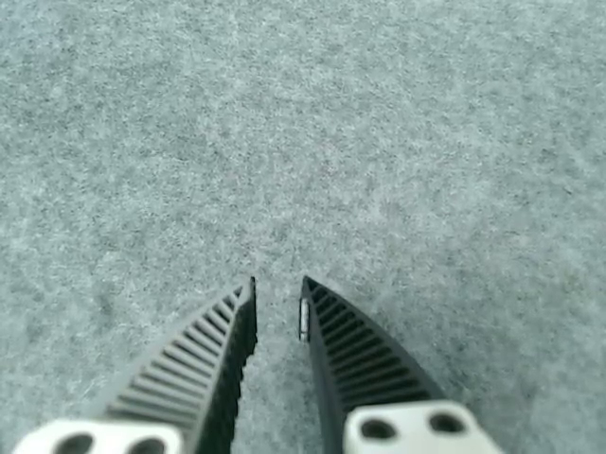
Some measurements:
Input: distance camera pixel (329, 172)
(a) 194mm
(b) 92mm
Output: (a)
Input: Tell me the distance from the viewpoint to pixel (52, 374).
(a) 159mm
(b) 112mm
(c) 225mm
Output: (a)
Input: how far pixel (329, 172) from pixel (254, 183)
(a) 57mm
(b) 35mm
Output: (b)
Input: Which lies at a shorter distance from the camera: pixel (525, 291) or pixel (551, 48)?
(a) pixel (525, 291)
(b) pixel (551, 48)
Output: (a)
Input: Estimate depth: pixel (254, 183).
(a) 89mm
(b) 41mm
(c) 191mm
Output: (c)
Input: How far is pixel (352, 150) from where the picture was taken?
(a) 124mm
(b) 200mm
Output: (b)
